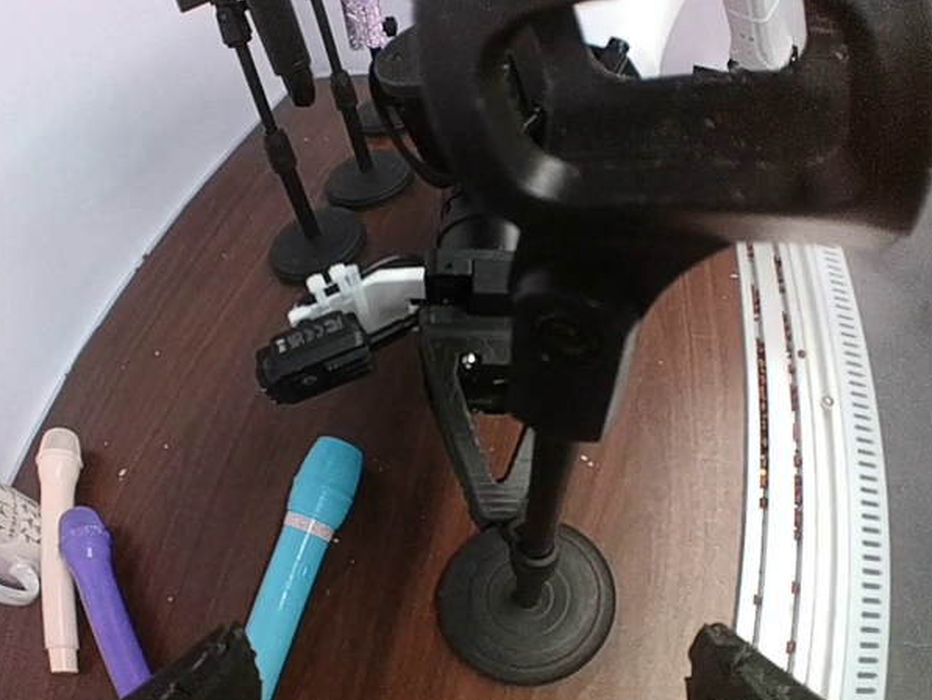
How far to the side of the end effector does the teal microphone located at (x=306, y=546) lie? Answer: 11.1 centimeters to the left.
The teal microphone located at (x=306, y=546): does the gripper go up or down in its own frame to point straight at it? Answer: Down.
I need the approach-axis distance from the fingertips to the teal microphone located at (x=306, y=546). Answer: 19.4 centimeters.
